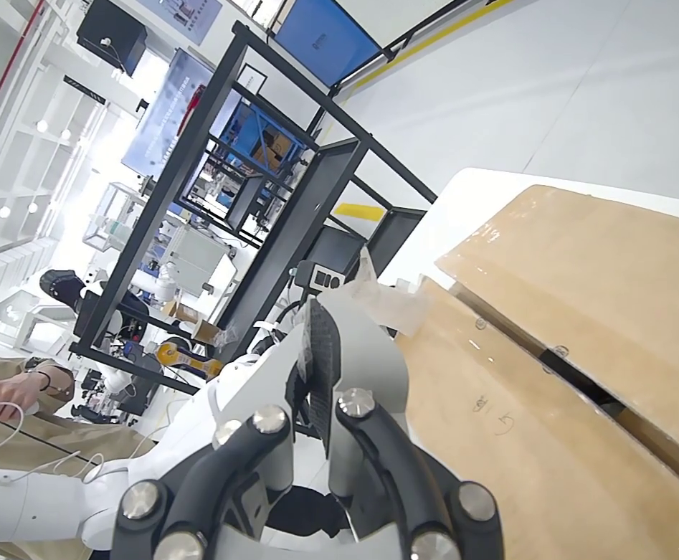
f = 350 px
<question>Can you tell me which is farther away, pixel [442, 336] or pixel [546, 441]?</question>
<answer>pixel [442, 336]</answer>
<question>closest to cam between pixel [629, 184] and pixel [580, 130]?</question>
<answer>pixel [629, 184]</answer>
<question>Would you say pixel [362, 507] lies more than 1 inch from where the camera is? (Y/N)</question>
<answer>Y</answer>
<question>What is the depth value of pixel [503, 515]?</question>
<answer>8.6 inches</answer>
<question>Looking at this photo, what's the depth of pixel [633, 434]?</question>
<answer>7.7 inches</answer>
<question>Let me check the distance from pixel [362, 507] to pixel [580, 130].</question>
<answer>55.8 inches</answer>
